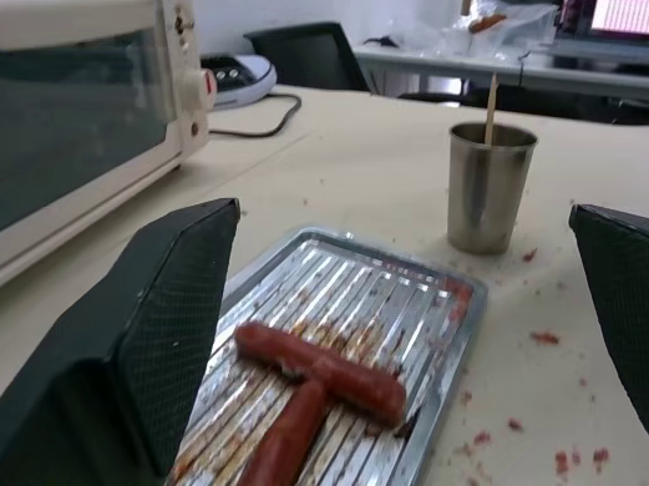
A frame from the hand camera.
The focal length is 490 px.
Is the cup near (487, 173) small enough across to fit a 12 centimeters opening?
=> Yes.
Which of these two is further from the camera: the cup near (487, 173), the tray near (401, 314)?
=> The cup.
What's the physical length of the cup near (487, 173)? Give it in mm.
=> 98 millimeters.
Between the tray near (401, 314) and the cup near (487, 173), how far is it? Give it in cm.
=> 11.5 centimeters.
